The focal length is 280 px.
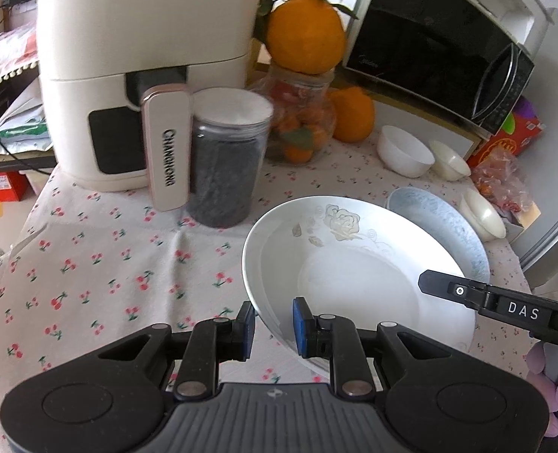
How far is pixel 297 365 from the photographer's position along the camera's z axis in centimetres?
19.9

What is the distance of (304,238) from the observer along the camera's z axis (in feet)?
0.710

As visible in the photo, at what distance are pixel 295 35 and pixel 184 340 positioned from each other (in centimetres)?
28.0

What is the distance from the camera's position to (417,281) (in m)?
0.202

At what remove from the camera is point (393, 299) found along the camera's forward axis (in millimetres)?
190

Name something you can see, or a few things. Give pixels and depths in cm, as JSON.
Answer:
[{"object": "white plate", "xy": [351, 256], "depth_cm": 21.8}, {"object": "tablecloth", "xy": [99, 256], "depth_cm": 21.6}]

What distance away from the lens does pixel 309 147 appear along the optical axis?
349 mm

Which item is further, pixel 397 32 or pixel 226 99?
pixel 397 32

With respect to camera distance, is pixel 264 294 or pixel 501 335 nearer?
pixel 264 294

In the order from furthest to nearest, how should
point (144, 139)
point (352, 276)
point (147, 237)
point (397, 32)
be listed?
1. point (397, 32)
2. point (147, 237)
3. point (352, 276)
4. point (144, 139)

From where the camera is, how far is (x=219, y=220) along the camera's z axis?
0.265m

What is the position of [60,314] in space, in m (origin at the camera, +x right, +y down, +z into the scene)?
(-0.182, 0.071, 0.171)

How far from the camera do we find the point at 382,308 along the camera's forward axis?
0.599ft

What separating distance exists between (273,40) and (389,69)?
0.258 meters

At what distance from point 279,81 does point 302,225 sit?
0.189 m

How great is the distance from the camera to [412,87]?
0.429 m

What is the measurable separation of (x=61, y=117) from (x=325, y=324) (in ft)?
0.878

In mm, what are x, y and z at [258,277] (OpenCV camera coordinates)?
(-12, 30, 164)
